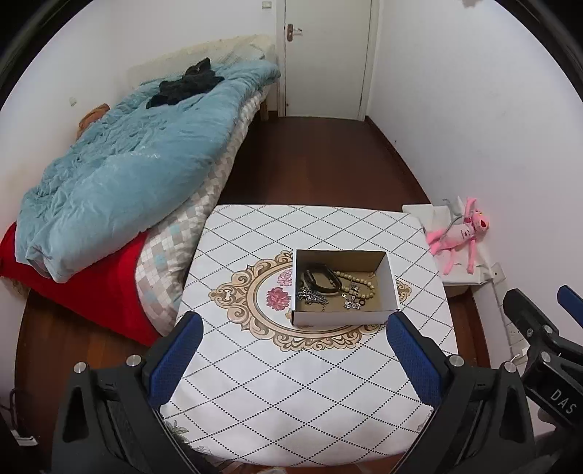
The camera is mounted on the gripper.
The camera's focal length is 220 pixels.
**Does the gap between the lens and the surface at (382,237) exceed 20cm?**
yes

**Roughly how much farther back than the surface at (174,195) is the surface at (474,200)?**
By about 25.7cm.

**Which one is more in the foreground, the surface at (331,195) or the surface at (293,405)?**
The surface at (293,405), by the look of it.

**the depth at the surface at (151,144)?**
I'd estimate 47.9cm.

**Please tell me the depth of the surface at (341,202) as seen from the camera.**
I'd estimate 123.6cm.

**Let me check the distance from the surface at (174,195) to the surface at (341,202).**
Close to 95.4cm.

